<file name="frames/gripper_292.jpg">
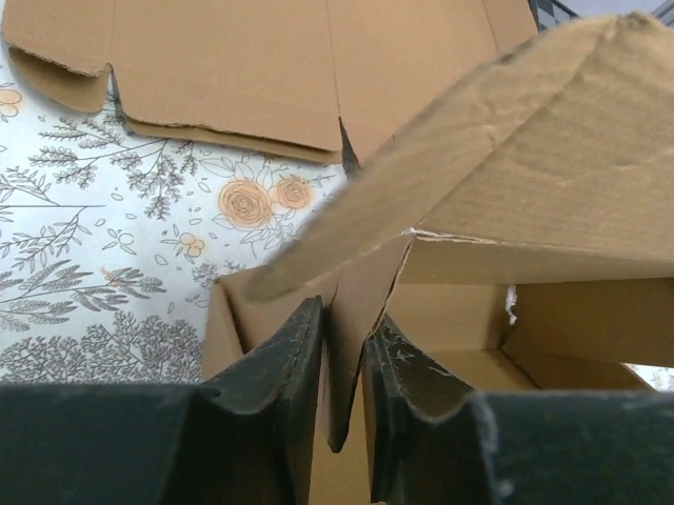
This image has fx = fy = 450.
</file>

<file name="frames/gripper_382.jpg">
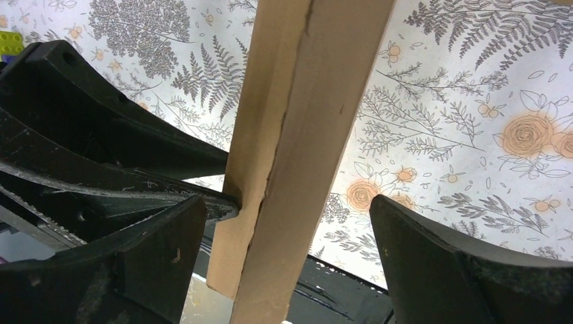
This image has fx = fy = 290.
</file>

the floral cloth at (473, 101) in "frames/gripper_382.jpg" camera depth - 11.3 in.
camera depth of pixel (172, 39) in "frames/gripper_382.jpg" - 14.2 in.
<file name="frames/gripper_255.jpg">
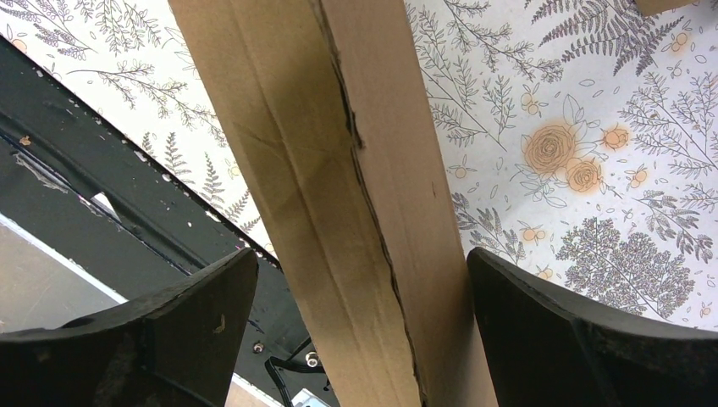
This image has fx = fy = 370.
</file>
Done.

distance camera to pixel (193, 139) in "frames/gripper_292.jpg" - 12.4 in.
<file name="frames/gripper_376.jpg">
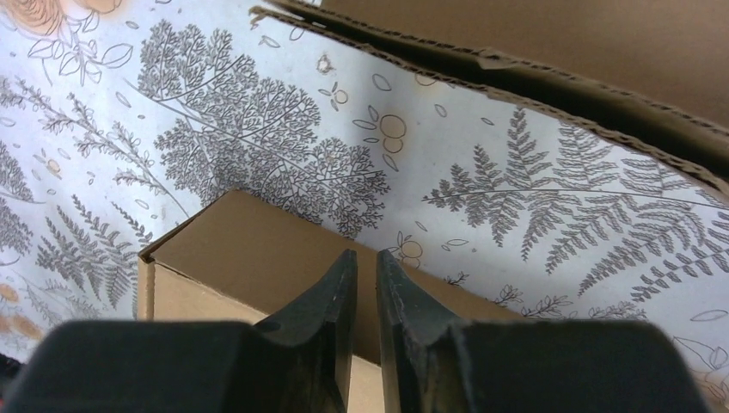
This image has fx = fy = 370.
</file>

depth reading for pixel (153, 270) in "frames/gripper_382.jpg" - 3.7 in.
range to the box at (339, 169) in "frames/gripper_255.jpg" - 3.8 in.
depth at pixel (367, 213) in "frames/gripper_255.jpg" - 3.7 in.
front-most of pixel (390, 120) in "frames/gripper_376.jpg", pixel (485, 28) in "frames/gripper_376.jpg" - Pixel (485, 28) in "frames/gripper_376.jpg".
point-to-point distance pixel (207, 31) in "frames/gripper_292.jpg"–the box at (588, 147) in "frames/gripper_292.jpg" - 13.6 in.
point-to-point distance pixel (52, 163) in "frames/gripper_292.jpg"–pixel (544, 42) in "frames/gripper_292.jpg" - 11.6 in.
